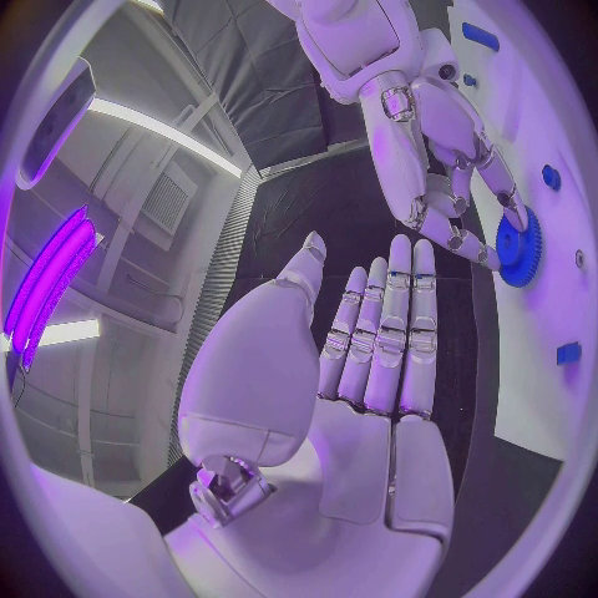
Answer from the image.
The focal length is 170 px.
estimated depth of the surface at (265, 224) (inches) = 45
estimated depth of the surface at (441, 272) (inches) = 21
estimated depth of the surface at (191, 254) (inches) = 60
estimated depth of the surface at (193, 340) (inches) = 47
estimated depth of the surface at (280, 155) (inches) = 45
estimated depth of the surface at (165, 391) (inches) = 43
